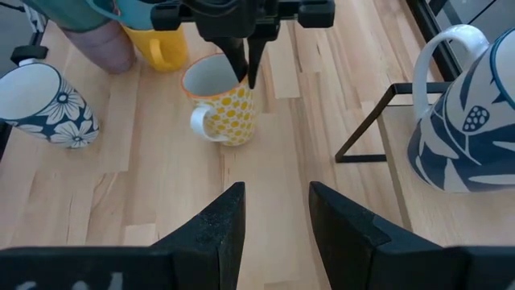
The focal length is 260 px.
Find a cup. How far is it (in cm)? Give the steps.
Pixel: (222, 121)
Edges: (210, 56), (229, 145)
Span in the image = sqrt((229 - 210)**2 + (145 - 56)**2) = 91 px
Real span ~ 12.2 cm
Depth = focal length * real span / span in the image = 260 * 12.2 / 91 = 34.9 cm
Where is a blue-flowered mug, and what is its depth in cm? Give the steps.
Pixel: (45, 109)
Edges: (34, 135), (63, 78)
Span in the image = sqrt((63 - 34)**2 + (135 - 78)**2) = 64 px
Real span ~ 8.3 cm
Depth = focal length * real span / span in the image = 260 * 8.3 / 64 = 33.7 cm
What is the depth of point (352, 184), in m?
0.373
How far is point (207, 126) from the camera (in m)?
0.323
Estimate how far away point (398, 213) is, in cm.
35.6
